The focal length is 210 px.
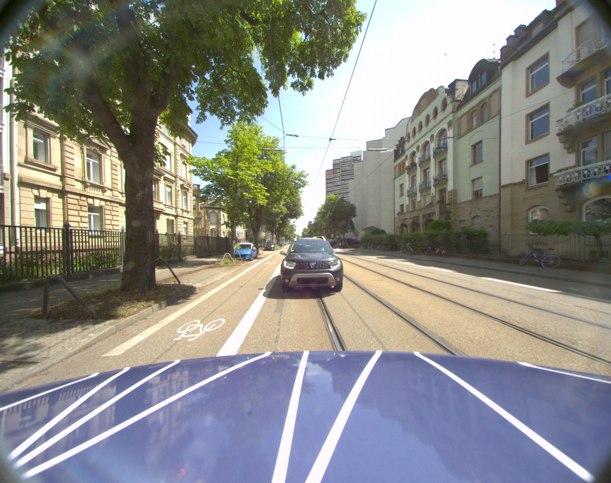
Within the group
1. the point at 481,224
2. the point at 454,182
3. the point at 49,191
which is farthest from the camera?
the point at 454,182

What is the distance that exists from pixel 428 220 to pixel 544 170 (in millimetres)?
9878

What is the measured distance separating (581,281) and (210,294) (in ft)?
43.1

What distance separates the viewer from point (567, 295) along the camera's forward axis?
624 cm

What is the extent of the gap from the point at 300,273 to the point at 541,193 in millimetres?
20205

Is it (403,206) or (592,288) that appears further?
(403,206)

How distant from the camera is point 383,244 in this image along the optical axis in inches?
1118

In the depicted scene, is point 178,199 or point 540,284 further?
point 178,199

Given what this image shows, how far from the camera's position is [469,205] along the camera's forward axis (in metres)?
21.7

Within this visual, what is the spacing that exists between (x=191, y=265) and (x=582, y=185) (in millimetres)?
23862

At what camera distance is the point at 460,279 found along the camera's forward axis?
870 cm

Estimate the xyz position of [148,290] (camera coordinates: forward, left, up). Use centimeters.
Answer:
(571, 420, -123)

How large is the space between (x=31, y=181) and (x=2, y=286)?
9290 mm

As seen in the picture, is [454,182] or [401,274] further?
[454,182]

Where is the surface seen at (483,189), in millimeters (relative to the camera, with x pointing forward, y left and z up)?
(20102, -16551, 5034)

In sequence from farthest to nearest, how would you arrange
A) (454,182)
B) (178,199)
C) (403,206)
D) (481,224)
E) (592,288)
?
(403,206), (178,199), (454,182), (481,224), (592,288)

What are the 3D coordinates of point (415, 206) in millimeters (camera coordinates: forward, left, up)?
(32005, -16215, 5513)

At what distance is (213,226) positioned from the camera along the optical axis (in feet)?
133

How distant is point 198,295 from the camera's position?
23.1 ft

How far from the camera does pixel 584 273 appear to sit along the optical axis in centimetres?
863

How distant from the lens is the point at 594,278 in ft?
26.1

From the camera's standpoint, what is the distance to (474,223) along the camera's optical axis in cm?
2145

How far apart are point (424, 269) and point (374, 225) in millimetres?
42362
